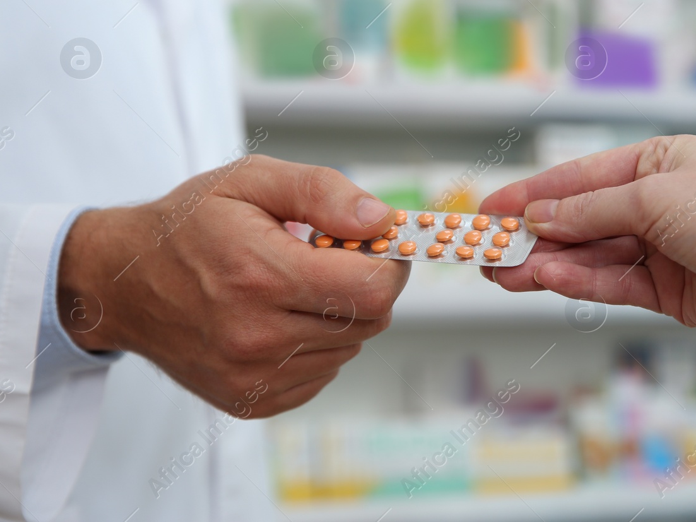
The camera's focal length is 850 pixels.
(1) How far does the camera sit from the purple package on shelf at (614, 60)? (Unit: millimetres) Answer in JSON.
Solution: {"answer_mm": 1084}
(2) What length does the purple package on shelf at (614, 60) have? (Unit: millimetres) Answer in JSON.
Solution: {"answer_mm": 112}
